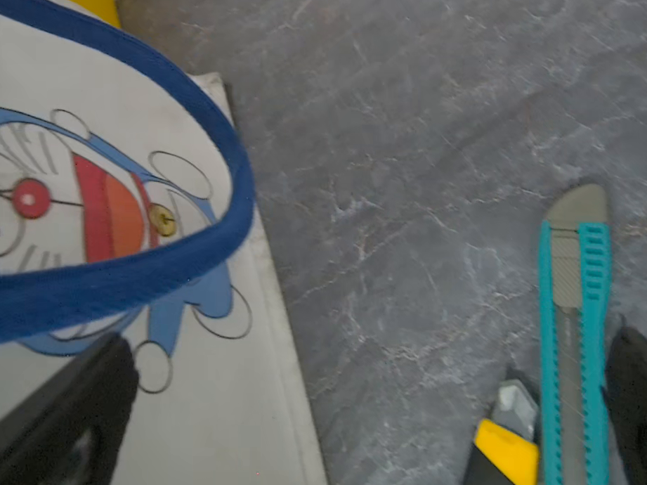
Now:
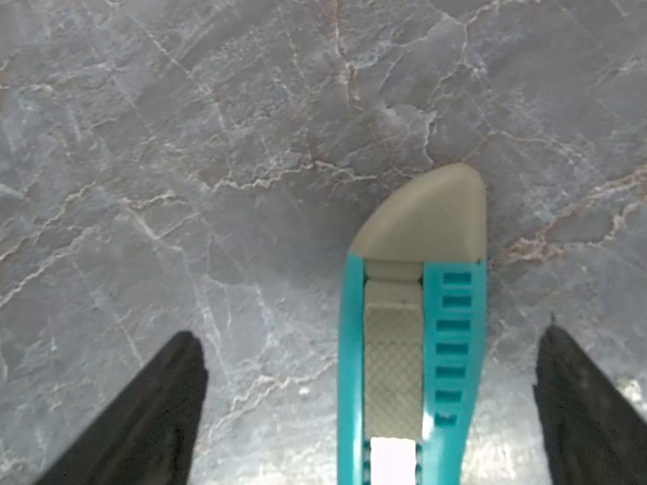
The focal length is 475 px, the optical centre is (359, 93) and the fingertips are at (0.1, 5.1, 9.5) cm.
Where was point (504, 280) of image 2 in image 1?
[621, 244]
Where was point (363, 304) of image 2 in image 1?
[550, 244]
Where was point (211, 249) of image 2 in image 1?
[470, 231]
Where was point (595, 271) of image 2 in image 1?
out of view
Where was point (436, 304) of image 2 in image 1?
[585, 242]
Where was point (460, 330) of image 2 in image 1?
[598, 255]
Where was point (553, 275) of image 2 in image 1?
out of view
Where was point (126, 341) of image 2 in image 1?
[427, 275]
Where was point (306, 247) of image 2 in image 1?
[518, 228]
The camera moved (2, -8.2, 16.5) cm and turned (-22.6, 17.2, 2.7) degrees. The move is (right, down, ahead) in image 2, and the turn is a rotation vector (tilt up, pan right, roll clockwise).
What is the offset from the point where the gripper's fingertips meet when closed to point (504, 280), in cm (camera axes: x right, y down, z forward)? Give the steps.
In image 1: (621, 244)
Lens distortion: small
With the camera's turn undone = (621, 244) rotated by (22.6, -17.2, -2.7) degrees = (452, 38)
Shift in y = 38 − 280 = -242 px
Pixels from centre = 38 − 93 = -55 px
Depth = (focal length × move down − pixels from centre × move ahead) / shift = (475 × (-8.2) − (-55) × 16.5) / (-242) = (-3895 − (-907.5)) / (-242) = -2987.5 / (-242) = 12.3 cm
Right of the camera ≈ 3.7 cm
Down from the camera ≈ 4.5 cm
From the fingertips = (right, down, depth) − fingertips = (3.7, 4.5, 12.3) − (0.1, 5.1, 9.5) = (3.6, -0.6, 2.8) cm
Between the fingers? no
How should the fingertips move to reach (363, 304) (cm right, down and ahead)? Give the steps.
In image 1: (550, 244)
Lens distortion: small
With the camera's turn undone = (550, 244) rotated by (22.6, -17.2, -2.7) degrees = (394, 42)
Shift in y = 42 − 304 = -262 px
Pixels from centre = 42 − 93 = -51 px
Depth = (focal length × move down − pixels from centre × move ahead) / shift = (475 × (-8.2) − (-51) × 16.5) / (-262) = (-3895 − (-841.5)) / (-262) = -3053.5 / (-262) = 11.7 cm
Right of the camera ≈ 0.1 cm
Down from the camera ≈ 4.8 cm
From the fingertips = (right, down, depth) − fingertips = (0.1, 4.8, 11.7) − (0.1, 5.1, 9.5) = (0.0, -0.3, 2.2) cm
Between the fingers? no
